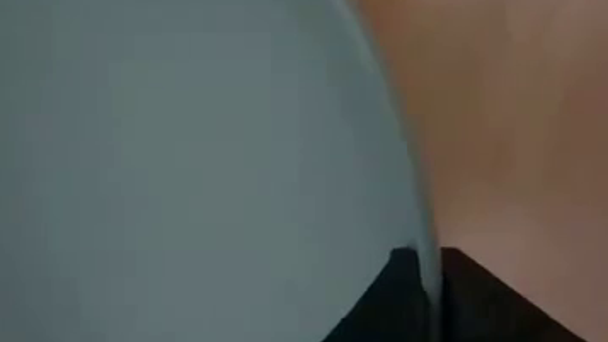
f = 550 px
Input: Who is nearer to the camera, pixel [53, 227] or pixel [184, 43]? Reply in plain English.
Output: pixel [184, 43]
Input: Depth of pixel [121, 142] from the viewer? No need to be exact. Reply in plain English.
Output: Around 6 inches.
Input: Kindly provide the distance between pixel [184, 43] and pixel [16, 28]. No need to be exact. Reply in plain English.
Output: Just about 2 inches.
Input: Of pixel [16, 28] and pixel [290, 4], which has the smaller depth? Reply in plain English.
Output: Pixel [290, 4], by the look of it.
